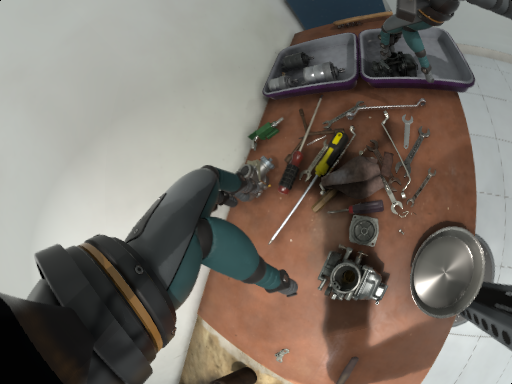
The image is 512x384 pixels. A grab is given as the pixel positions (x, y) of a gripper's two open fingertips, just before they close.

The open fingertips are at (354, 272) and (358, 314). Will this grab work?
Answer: No

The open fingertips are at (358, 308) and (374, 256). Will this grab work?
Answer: Yes

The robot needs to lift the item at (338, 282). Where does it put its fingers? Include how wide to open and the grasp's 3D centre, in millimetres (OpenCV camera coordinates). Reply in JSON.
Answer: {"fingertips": [[354, 304], [366, 258]], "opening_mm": 79, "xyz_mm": [168, 144, 254]}

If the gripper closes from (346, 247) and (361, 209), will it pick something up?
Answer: No

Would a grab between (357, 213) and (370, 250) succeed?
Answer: No

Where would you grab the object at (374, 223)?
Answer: [[345, 229], [383, 233]]

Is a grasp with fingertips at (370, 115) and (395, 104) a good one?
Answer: Yes

